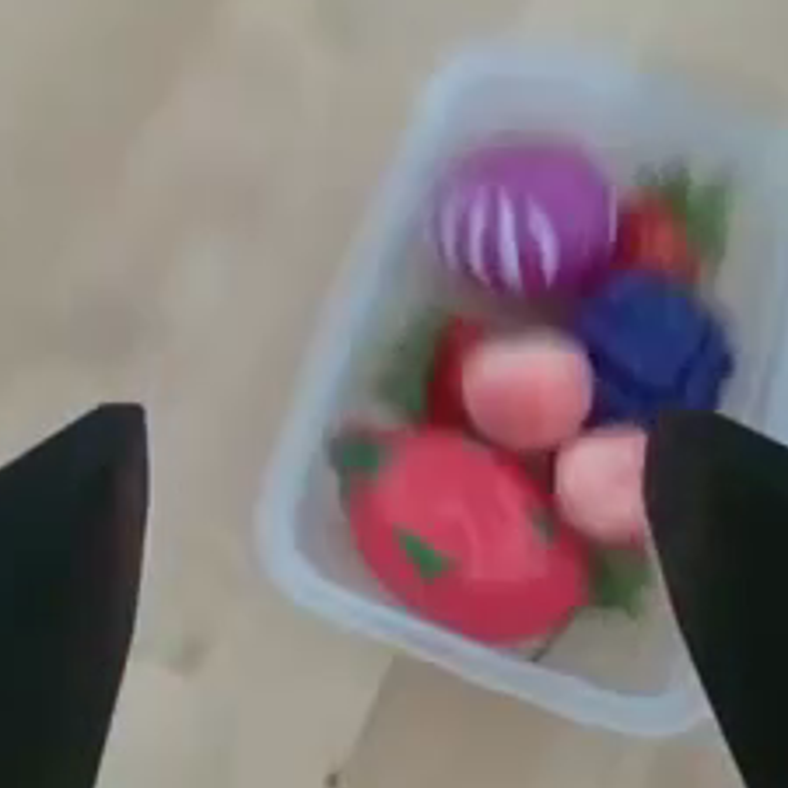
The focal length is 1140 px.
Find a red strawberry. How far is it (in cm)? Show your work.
Pixel: (471, 551)
Edges: (386, 438), (533, 634)
Apparent span = √((533 - 386)² + (634 - 438)²) = 245 px
Real span ≈ 5.9 cm
Distance from the camera = focal length · real span / apparent span = 1140 · 5.9 / 245 = 27.5 cm
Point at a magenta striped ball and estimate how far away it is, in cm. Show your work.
Pixel: (523, 208)
Edges: (436, 217), (614, 217)
Apparent span = 614 - 436 = 178 px
Real span ≈ 4.8 cm
Distance from the camera = focal length · real span / apparent span = 1140 · 4.8 / 178 = 30.7 cm
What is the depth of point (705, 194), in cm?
32.7
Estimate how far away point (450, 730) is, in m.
0.30
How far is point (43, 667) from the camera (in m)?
0.08
